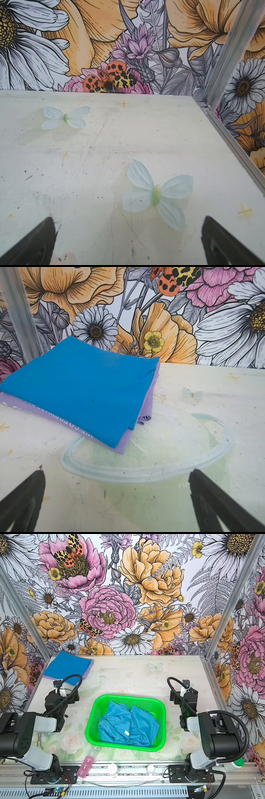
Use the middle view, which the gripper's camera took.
To grab the folded deeper blue t-shirt at pixel column 80, row 386, do I steer left or right? Reply in plain English.
Compared with the jaws, the folded deeper blue t-shirt at pixel column 80, row 386 is off to the left.

how far ahead of the gripper tips is the folded deeper blue t-shirt at pixel column 80, row 386 along its axis
A rough figure will do. Reply in plain English.
In the pointing direction, the distance still to close between the jaws and the folded deeper blue t-shirt at pixel column 80, row 386 is 0.18 m.

